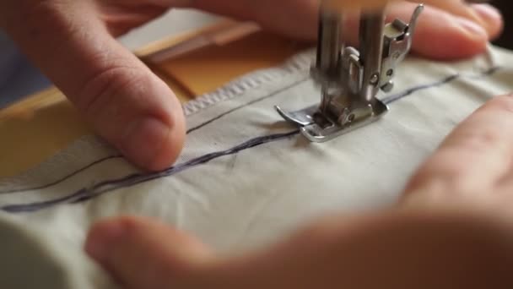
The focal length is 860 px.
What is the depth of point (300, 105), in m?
0.243
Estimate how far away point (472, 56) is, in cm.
26.5
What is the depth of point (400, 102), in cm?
24.3
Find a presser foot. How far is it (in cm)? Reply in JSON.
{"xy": [331, 123], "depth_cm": 23.1}
